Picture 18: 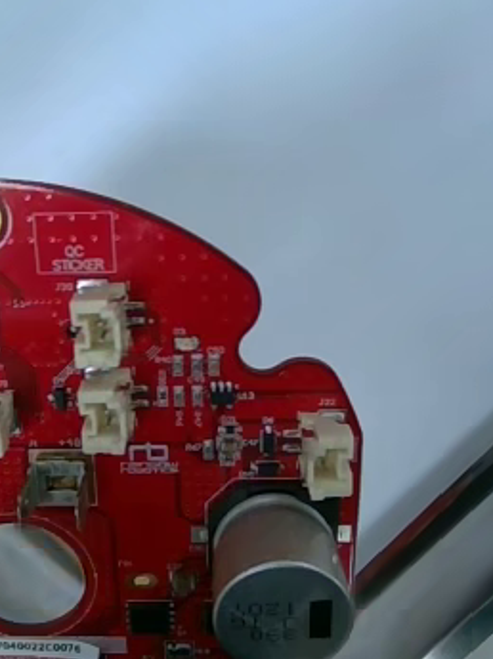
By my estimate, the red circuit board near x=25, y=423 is 9.3 cm from the camera.
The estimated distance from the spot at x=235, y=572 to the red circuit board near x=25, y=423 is 3.2 cm.
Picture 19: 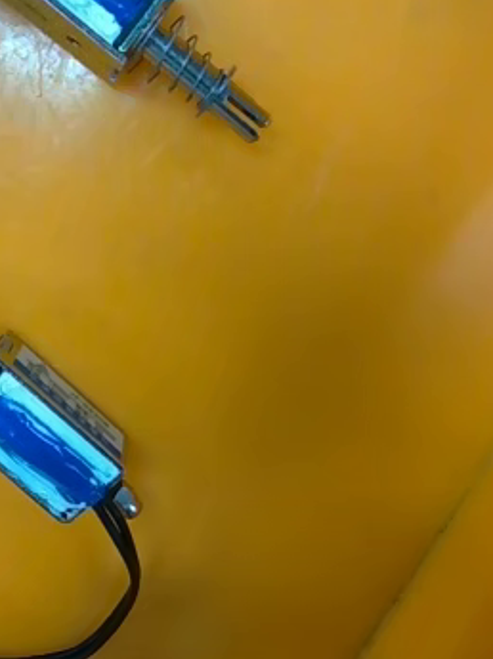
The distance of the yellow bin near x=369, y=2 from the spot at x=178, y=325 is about 6.3 cm.
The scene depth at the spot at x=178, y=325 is 13.5 cm.
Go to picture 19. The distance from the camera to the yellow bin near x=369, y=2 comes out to 12.6 cm.
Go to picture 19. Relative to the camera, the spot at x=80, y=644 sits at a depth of 15.1 cm.
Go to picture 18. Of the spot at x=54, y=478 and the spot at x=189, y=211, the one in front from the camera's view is the spot at x=54, y=478.
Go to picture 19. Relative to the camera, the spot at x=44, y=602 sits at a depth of 14.7 cm.
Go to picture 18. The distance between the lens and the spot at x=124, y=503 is 9.8 cm.
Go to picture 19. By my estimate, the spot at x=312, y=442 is 14.7 cm from the camera.
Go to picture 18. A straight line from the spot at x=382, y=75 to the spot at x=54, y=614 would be 15.1 cm long.
